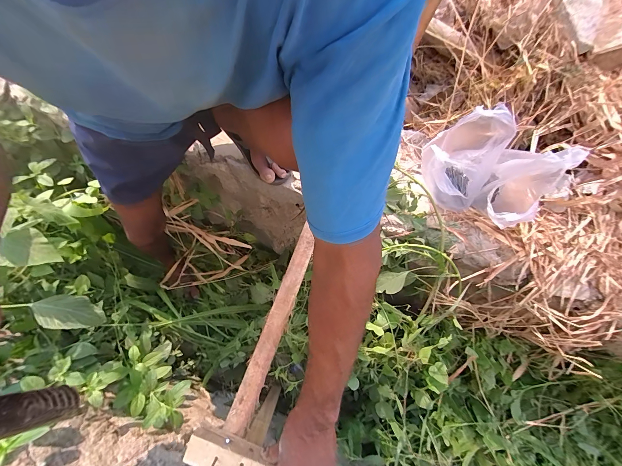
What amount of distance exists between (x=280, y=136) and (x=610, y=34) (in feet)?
3.304

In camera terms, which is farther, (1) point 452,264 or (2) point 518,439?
(2) point 518,439

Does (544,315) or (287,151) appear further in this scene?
(544,315)

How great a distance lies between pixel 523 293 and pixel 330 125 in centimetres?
76.2

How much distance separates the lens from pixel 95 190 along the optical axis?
74.1cm

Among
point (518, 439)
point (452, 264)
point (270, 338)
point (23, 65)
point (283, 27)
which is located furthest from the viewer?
point (518, 439)

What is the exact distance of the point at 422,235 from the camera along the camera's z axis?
2.201ft

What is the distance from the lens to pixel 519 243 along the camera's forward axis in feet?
2.212

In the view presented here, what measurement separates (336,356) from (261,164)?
496 mm

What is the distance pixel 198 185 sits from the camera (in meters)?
0.794

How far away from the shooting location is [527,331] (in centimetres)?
73.2

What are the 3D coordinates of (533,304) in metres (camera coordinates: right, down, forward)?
(0.541, 0.173, 0.669)

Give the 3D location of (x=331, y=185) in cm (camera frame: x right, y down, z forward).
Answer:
(1.7, -3.9, 22.7)

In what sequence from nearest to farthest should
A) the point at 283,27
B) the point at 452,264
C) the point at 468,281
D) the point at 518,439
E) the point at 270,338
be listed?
1. the point at 283,27
2. the point at 270,338
3. the point at 452,264
4. the point at 468,281
5. the point at 518,439

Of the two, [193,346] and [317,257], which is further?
[193,346]

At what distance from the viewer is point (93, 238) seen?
32.17 inches

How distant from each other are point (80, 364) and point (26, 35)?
0.775 meters

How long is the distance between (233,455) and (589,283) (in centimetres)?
86.2

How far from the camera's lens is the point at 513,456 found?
897 mm

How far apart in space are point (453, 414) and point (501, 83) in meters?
0.971

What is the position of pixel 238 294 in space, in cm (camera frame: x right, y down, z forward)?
(-28.5, 24.0, 107.5)

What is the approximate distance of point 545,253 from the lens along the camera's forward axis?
0.669 metres

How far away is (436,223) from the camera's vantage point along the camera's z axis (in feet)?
2.197
